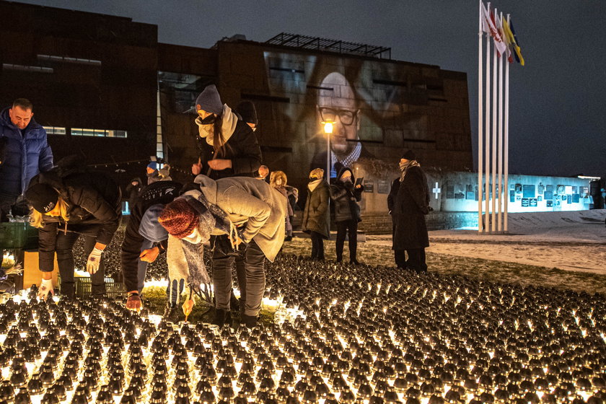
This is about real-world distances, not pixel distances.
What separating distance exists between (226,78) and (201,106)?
2328cm

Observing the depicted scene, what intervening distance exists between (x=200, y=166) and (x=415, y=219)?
12.2 feet

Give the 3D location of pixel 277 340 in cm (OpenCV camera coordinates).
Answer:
(-19, 101, 377)

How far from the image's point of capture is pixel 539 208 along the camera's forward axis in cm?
2784

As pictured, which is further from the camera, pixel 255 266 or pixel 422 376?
pixel 255 266

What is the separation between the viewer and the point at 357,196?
29.6 ft

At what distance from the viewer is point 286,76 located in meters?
28.5

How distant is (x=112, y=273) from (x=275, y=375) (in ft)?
14.5

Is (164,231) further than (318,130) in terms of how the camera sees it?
No

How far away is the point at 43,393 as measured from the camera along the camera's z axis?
2.76m

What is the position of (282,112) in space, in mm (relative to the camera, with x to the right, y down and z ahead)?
(-1115, -4830, 28156)

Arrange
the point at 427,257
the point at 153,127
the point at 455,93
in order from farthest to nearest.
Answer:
the point at 455,93
the point at 153,127
the point at 427,257

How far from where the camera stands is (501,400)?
107 inches

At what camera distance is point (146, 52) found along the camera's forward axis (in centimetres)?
2506

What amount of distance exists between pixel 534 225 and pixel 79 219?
76.5ft

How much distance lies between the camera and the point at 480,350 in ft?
11.8

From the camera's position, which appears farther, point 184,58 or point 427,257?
point 184,58

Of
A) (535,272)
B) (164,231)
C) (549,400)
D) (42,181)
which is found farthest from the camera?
(535,272)

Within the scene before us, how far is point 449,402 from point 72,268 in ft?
12.7

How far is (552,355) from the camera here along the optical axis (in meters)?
3.51

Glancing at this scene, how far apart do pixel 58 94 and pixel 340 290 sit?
863 inches

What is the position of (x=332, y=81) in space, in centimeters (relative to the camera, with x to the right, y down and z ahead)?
(171, -688, 2973)

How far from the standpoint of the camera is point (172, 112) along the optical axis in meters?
26.0
